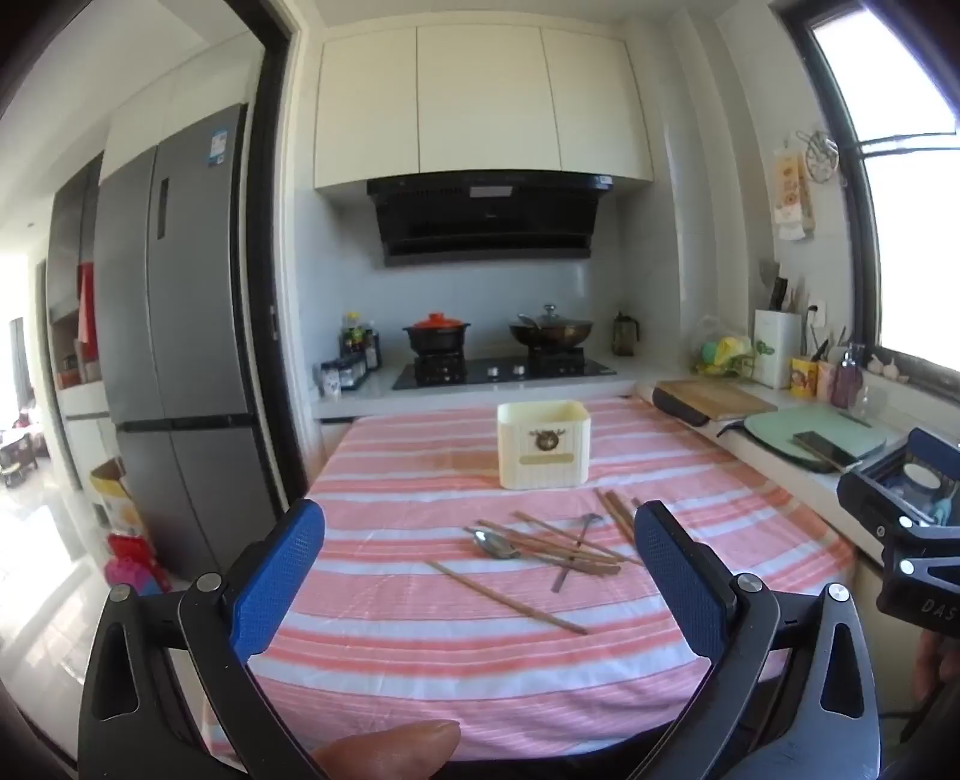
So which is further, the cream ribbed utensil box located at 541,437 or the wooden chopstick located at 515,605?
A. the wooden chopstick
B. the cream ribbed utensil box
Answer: B
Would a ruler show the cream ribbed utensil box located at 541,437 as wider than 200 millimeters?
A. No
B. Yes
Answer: A
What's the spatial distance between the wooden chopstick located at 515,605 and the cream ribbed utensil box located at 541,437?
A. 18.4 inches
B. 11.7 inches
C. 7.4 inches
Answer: B
